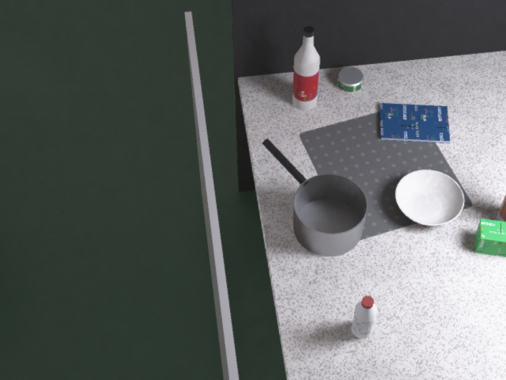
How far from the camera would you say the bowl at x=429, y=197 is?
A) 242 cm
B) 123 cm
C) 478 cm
A
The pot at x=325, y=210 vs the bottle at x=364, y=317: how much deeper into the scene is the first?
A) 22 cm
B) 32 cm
B
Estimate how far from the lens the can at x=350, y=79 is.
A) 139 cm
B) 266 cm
B
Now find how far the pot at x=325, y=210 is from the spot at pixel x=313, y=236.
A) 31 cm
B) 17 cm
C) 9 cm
B
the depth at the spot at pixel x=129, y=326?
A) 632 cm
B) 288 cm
B
